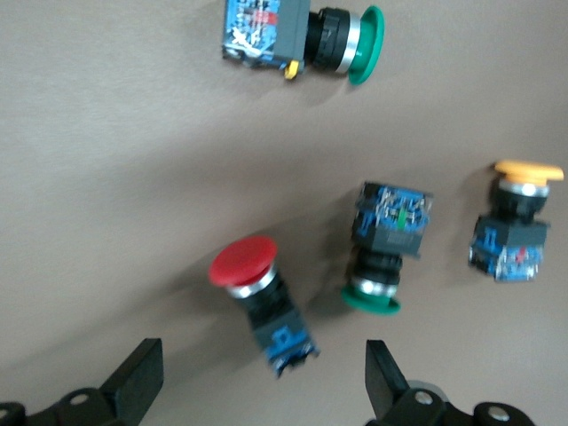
To swap the places of the red button at x=245, y=261 and the yellow button at x=519, y=172, which way in the image must the red button at x=245, y=261 move, right or left?
Answer: right
If the red button at x=245, y=261 were turned to face away from the yellow button at x=519, y=172, which way would it face in the image, right or left?
Answer: left
In top-left-origin pixel coordinates, is the y of the red button at x=245, y=261 minus the y of the yellow button at x=519, y=172 negative or positive?
Answer: positive
